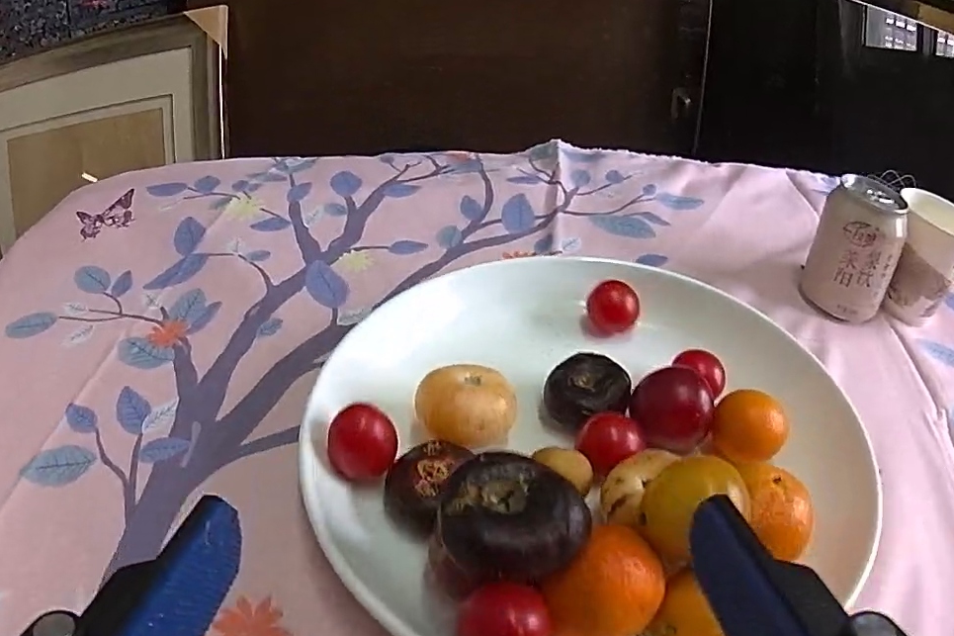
Determine whether the dark purple-brown fruit at (513, 521) is narrower than 0.7 inches. Return a boolean.
False
Which is at a greater distance from the camera, the white plate at (513, 317) or the dark purple-brown fruit at (513, 521)? Tell me briefly.
The white plate, by depth.
